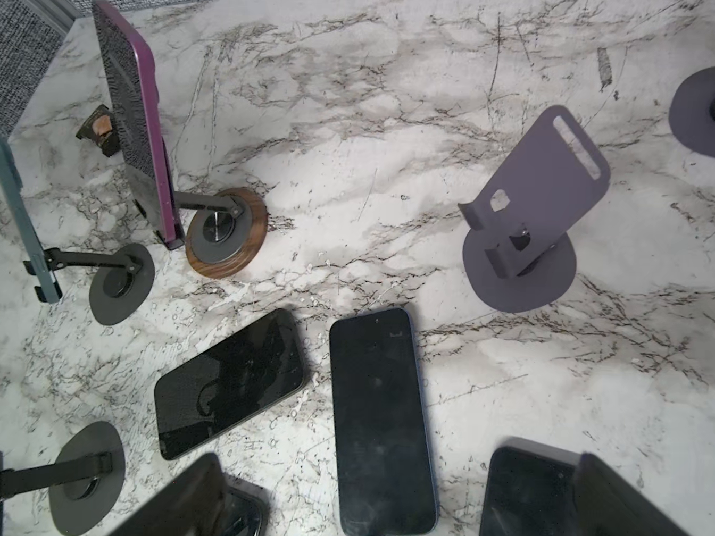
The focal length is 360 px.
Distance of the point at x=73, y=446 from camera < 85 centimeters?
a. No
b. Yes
b

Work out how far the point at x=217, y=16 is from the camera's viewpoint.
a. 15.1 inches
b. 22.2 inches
b

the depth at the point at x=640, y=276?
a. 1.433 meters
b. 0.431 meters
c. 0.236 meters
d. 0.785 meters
c

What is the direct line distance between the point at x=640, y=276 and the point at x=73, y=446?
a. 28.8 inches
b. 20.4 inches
b

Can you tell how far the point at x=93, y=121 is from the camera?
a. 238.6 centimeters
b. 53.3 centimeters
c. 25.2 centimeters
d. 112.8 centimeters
b

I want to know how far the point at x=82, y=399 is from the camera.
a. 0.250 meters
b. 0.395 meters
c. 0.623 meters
b

